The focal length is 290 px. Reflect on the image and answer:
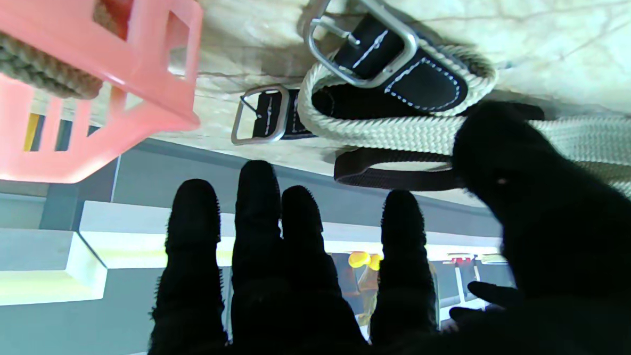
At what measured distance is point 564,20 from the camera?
11.8 cm

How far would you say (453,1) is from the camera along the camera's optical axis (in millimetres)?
114

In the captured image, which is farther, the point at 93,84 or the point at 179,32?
the point at 179,32

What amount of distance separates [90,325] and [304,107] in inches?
12.51

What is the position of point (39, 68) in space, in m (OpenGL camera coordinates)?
(-0.079, 0.031, -0.082)

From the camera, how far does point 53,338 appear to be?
0.269 m

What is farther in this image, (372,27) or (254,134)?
(254,134)

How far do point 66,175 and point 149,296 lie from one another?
23.9cm

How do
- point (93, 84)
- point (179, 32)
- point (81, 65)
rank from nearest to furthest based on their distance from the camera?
point (81, 65)
point (93, 84)
point (179, 32)

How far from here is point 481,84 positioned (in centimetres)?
14.4

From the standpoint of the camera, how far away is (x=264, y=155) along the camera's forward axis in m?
0.413

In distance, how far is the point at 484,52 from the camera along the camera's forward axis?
14.4cm

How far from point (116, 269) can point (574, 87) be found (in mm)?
422

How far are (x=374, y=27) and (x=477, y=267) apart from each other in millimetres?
926

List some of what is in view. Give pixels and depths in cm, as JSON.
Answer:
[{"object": "cream woven belt", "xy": [403, 134], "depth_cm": 15.9}]

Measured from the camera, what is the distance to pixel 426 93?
0.461 ft

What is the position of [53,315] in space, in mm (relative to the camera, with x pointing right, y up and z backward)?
(-246, -130, -272)

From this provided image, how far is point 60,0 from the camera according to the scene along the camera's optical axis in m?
0.070
